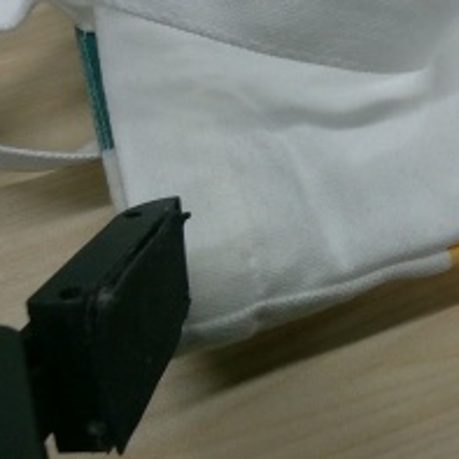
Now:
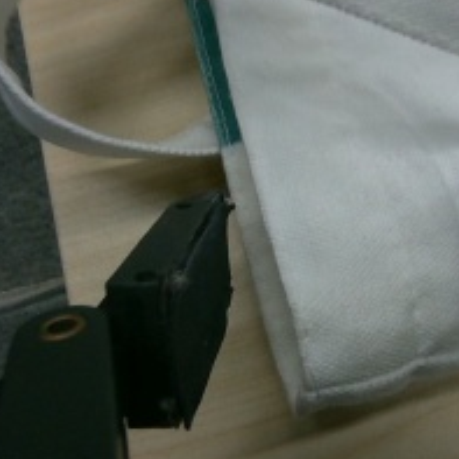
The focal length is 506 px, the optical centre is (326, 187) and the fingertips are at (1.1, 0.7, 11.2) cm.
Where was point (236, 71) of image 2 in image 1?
[112, 87]
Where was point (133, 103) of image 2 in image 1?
[40, 128]
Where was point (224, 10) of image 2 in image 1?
[105, 41]
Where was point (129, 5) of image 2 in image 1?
[37, 49]
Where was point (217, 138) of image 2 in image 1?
[99, 145]
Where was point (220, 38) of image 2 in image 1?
[100, 63]
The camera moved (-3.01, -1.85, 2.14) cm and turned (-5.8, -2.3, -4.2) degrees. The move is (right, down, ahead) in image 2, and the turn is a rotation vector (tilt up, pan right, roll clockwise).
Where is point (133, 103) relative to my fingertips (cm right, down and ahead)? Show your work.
In image 1: (40, 128)
Lens distortion: small
With the camera's turn undone = (40, 128) rotated by (5.8, 2.3, 4.2) degrees = (68, 57)
Parallax in x = 68 − 133 = -65 px
Pixels from centre = 68 − 326 = -258 px
Depth = (focal length × move right − pixels from centre × move ahead) ÷ parallax = (506 × (-3.01) − (-258) × 2.14) ÷ (-65) = (-1523.06 − (-552.12)) ÷ (-65) = -970.94 ÷ (-65) = 14.9 cm
Right of the camera = (x − centre x) × depth ÷ focal length = (133 − 326) × 14.9 ÷ 506 = -5.7 cm
Down from the camera = (y − centre y) × depth ÷ focal length = (103 − 187) × 14.9 ÷ 506 = -2.5 cm
Offset = (right, down, depth) − fingertips = (-5.7, -2.5, 14.9) − (1.1, 0.7, 11.2) = (-6.8, -3.2, 3.7) cm
Would the fingertips close on that exact spot? no
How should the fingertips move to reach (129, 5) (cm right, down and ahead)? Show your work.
In image 1: (37, 49)
Lens distortion: small
With the camera's turn undone = (37, 49) rotated by (5.8, 2.3, 4.2) degrees = (67, -25)
Parallax in x = 67 − 129 = -62 px
Pixels from centre = 67 − 326 = -259 px
Depth = (focal length × move right − pixels from centre × move ahead) ÷ parallax = (506 × (-3.01) − (-259) × 2.14) ÷ (-62) = (-1523.06 − (-554.26)) ÷ (-62) = -968.8 ÷ (-62) = 15.6 cm
Right of the camera = (x − centre x) × depth ÷ focal length = (129 − 326) × 15.6 ÷ 506 = -6.1 cm
Down from the camera = (y − centre y) × depth ÷ focal length = (5 − 187) × 15.6 ÷ 506 = -5.6 cm
Offset = (right, down, depth) − fingertips = (-6.1, -5.6, 15.6) − (1.1, 0.7, 11.2) = (-7.2, -6.3, 4.4) cm
Would the fingertips close on that exact spot? no
